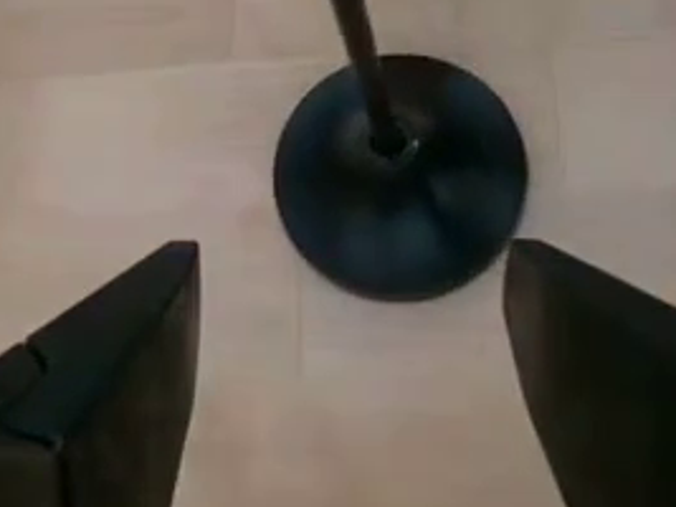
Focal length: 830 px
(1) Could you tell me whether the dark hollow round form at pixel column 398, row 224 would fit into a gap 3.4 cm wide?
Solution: no
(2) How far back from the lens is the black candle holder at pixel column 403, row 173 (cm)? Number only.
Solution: 22.5
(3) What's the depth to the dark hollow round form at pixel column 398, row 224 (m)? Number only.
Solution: 0.221
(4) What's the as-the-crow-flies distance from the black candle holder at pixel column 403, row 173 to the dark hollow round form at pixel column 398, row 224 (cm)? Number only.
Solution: 1.4
